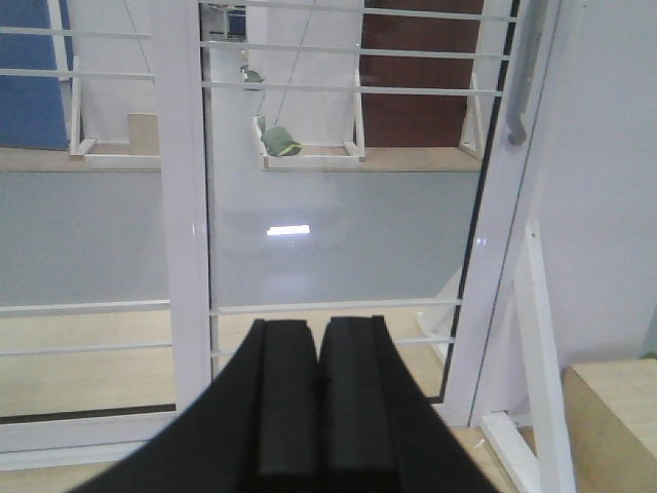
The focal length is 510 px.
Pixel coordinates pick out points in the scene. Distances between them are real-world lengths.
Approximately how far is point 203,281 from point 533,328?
695mm

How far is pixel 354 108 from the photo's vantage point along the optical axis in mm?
952

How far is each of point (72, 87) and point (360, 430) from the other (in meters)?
0.951

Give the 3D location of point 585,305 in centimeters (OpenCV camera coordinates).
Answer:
(62.9, 19.1, 121.2)

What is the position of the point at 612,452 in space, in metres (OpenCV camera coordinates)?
(0.636, 0.494, 1.113)

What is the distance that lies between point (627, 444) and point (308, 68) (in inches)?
39.43

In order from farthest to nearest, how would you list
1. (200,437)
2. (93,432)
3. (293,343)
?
(93,432), (293,343), (200,437)

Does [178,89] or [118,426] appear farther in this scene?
[118,426]

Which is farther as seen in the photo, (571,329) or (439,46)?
(571,329)

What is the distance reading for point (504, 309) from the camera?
1.174 meters

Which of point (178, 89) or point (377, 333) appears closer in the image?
point (377, 333)

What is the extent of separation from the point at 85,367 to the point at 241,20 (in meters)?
0.792

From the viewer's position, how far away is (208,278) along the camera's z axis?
102.9 centimetres

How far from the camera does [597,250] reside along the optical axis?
115.6cm

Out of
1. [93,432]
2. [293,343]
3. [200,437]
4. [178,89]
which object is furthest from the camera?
[93,432]

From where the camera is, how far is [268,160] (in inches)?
38.14

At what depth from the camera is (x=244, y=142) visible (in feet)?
3.110

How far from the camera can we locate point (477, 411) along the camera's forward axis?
1.292 meters

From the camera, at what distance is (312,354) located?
0.101 meters

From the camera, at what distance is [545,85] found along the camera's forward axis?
3.183ft

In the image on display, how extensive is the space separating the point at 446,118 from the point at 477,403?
28.75 inches

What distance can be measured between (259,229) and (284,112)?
0.784 feet

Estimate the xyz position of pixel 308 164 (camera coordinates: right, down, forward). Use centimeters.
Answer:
(-1.9, -11.5, 98.3)
